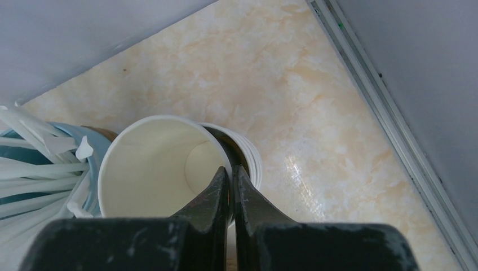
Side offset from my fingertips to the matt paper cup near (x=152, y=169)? Left 6.2 centimeters
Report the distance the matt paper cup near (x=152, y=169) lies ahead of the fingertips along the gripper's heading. 2.0 centimeters
